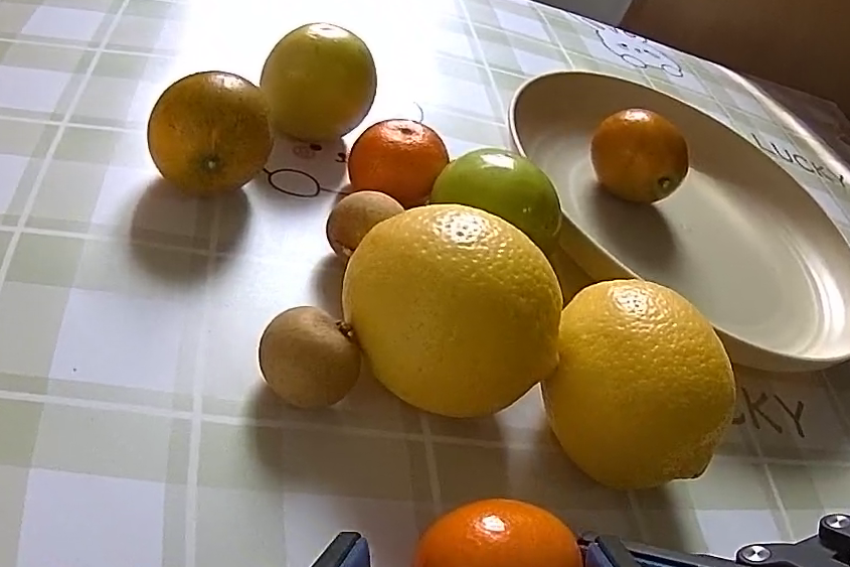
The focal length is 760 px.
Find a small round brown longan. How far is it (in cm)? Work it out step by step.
Pixel: (307, 353)
Edges: (270, 322), (344, 396)
Size in pixels = sqrt((344 - 270)^2 + (396 - 322)^2) = 105 px
True size ≈ 2.7 cm
Depth = focal length * true size / size in pixels = 760 * 2.7 / 105 = 19.5 cm
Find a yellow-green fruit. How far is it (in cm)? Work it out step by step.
Pixel: (452, 299)
Edges: (408, 211), (504, 406)
Size in pixels = sqrt((504 - 408)^2 + (406 - 211)^2) = 217 px
True size ≈ 5.6 cm
Depth = focal length * true size / size in pixels = 760 * 5.6 / 217 = 19.6 cm
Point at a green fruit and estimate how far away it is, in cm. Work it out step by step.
Pixel: (497, 181)
Edges: (445, 166), (561, 213)
Size in pixels = sqrt((561 - 445)^2 + (213 - 166)^2) = 125 px
True size ≈ 4.1 cm
Depth = focal length * true size / size in pixels = 760 * 4.1 / 125 = 24.9 cm
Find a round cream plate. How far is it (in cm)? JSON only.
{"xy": [742, 240], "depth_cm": 35.4}
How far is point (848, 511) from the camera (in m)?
0.260
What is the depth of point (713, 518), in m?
0.232
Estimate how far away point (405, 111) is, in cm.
32.1
